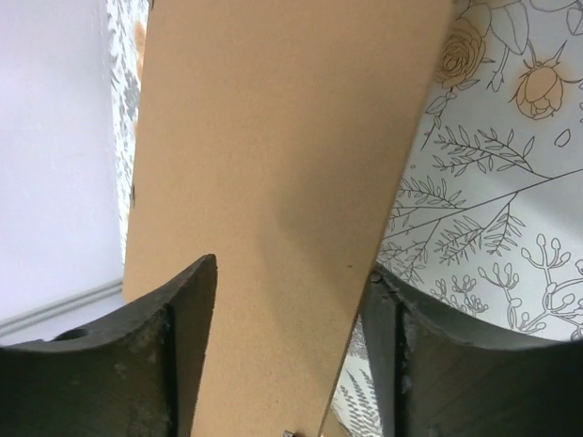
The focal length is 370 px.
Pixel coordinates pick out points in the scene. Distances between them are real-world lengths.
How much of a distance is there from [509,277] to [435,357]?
0.12 meters

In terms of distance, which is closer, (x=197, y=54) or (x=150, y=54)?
(x=197, y=54)

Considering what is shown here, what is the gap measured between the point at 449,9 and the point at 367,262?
0.262 feet

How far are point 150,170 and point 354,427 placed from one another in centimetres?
27.6

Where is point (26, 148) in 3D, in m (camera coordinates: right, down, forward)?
(-0.432, -0.114, 0.594)

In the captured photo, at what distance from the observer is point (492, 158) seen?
0.531ft

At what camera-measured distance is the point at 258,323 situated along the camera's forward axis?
179 millimetres

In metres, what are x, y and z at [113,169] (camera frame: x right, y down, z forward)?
(-0.351, -0.096, 0.722)

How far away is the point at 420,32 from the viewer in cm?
10.9

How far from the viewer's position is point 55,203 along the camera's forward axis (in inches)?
27.80

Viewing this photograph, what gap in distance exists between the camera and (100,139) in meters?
0.66

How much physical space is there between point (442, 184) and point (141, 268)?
0.27 m

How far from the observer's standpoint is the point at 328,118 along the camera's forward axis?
0.457 feet

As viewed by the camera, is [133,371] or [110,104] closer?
[133,371]

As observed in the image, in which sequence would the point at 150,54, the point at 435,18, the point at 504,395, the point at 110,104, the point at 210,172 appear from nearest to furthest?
the point at 504,395 → the point at 435,18 → the point at 210,172 → the point at 150,54 → the point at 110,104

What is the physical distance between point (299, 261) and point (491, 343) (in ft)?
0.31

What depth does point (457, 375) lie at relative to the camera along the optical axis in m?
0.06

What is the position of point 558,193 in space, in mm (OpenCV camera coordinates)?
(106, -10, 146)

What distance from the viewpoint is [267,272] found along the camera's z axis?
0.564 ft

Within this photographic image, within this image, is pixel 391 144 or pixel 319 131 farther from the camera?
pixel 319 131

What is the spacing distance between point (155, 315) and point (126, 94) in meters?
0.53

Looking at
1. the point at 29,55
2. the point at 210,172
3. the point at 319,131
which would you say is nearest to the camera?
the point at 319,131

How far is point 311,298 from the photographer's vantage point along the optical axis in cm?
14.8
